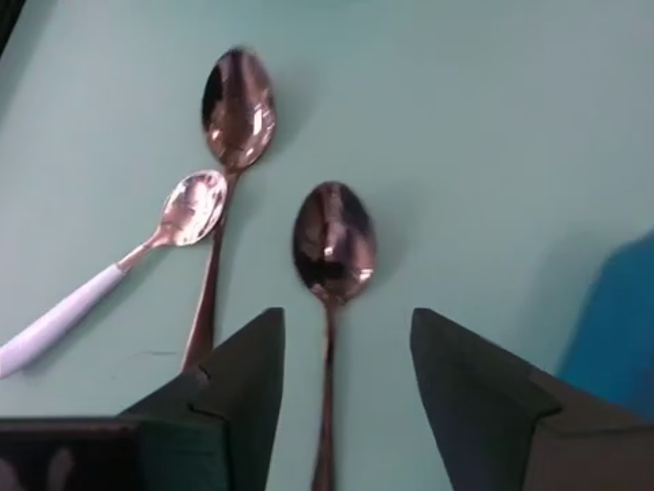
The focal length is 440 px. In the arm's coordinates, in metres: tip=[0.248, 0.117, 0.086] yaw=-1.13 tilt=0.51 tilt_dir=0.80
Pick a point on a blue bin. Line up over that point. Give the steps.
Blue bin: at (630, 370)
Where the gripper would land: (374, 316)
Error right in the picture: about 0.081 m
Error up in the picture: about -0.015 m
Picture right, in the arm's axes = (cos(yaw), sin(yaw)) = (cos(-1.13), sin(-1.13)) = (0.427, -0.904)
Picture up, in the arm's axes = (-sin(yaw), cos(yaw)) = (0.904, 0.427)
Move = error right * picture right + error up * picture up = 0.081 * (0.427, -0.904) + (-0.015) * (0.904, 0.427) = (0.021, -0.080) m
Target = tip + move = (0.248, 0.117) + (0.021, -0.080) = (0.269, 0.037) m
Length of the move = sqrt(0.021^2 + (-0.080)^2) = 0.083 m
Lined up to begin with (within 0.02 m)? 0.083 >= 0.02, so no
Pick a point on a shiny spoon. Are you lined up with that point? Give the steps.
Shiny spoon: at (194, 202)
Where the gripper would land: (374, 316)
Error right in the picture: about -0.090 m
Error up in the picture: about 0.058 m
Picture right, in the arm's axes = (cos(yaw), sin(yaw)) = (cos(-1.13), sin(-1.13)) = (0.427, -0.904)
Picture up, in the arm's axes = (-sin(yaw), cos(yaw)) = (0.904, 0.427)
Move = error right * picture right + error up * picture up = -0.090 * (0.427, -0.904) + 0.058 * (0.904, 0.427) = (0.014, 0.106) m
Target = tip + move = (0.248, 0.117) + (0.014, 0.106) = (0.262, 0.223) m
Length of the move = sqrt(0.014^2 + 0.106^2) = 0.107 m
Lined up (within 0.02 m)? 0.107 >= 0.02, so no
